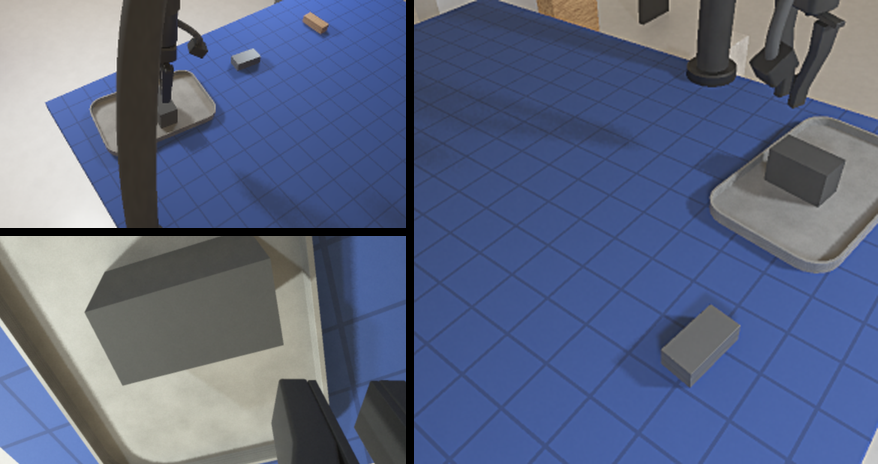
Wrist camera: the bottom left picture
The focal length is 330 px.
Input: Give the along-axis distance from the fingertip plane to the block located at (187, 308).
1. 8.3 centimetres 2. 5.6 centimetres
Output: 2.
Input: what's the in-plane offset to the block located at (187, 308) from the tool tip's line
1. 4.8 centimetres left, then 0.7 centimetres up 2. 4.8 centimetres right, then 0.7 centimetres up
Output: 1.
